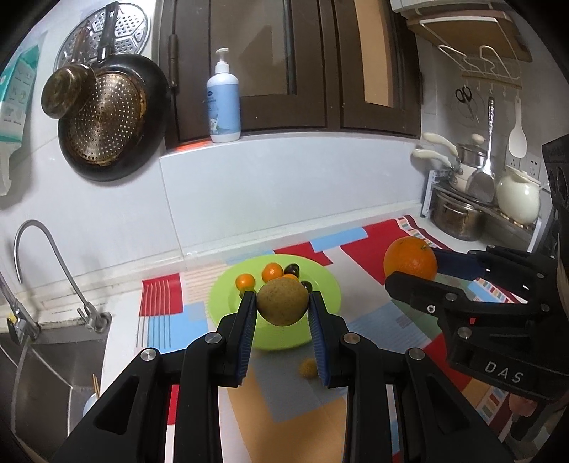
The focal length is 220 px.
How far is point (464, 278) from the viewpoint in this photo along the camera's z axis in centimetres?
11.4

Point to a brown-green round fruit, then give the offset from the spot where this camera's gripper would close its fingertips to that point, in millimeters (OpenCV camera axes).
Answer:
(283, 302), offset (1, -4, -22)

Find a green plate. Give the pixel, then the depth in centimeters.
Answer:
(327,285), 36.6 centimeters

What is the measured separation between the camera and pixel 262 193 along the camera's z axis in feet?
1.379

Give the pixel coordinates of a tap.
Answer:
[70, 277]

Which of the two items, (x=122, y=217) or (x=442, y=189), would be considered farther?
(x=442, y=189)

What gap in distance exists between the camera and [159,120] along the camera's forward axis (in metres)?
0.266

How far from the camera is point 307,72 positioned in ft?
1.257

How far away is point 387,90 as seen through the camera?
47.5cm

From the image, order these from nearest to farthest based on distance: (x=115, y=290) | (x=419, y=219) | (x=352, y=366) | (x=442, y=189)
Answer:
(x=352, y=366), (x=115, y=290), (x=442, y=189), (x=419, y=219)

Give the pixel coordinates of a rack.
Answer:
[489, 209]

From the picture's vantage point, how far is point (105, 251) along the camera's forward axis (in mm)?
340

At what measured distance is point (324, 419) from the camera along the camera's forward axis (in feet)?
0.606

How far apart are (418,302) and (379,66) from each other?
25.89 inches

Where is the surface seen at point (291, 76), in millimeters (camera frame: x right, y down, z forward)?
(22, -371, 389)

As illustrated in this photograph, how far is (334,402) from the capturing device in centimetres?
20.3

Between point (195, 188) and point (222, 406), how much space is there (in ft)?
1.138

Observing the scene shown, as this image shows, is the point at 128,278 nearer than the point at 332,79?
Yes

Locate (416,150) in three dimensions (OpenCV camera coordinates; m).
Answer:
(0.378, -0.256, 0.488)

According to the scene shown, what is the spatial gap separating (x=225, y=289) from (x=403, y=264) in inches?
12.16

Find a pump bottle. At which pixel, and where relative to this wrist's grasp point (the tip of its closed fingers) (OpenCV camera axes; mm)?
[223,103], offset (-101, -274, 185)

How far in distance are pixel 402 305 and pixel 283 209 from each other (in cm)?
29.9
